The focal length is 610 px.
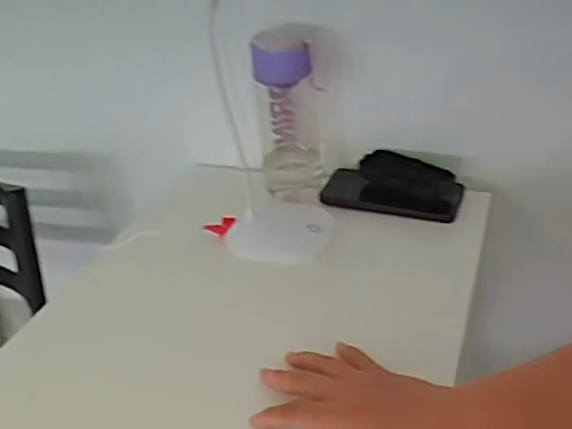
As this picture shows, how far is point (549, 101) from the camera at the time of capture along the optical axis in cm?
49.1

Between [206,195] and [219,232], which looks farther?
[206,195]

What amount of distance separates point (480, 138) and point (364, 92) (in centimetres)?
12.3

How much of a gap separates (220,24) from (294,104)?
0.480 feet

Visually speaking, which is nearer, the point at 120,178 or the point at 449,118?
the point at 449,118

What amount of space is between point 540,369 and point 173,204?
0.642 metres

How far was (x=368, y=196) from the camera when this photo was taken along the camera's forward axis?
0.679m

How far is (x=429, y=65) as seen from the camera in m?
0.378

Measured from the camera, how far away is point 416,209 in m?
0.657

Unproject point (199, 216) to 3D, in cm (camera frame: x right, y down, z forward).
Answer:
(-13.1, 0.3, 91.9)

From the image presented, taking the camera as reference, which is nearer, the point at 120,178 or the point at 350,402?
the point at 350,402

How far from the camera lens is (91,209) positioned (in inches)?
39.89

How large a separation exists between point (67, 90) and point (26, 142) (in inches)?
6.02

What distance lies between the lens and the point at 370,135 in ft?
2.057

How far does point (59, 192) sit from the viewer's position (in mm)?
1007

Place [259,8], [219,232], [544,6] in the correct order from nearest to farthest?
1. [544,6]
2. [219,232]
3. [259,8]

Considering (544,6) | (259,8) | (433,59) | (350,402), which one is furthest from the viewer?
(259,8)

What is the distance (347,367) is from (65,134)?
665 mm

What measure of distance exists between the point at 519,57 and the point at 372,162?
0.308m

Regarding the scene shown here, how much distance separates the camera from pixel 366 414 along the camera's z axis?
416mm

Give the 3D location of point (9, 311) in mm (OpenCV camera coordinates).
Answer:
(-509, 178, 1120)

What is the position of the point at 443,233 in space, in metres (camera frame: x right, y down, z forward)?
(0.165, 0.020, 0.639)

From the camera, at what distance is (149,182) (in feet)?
3.037
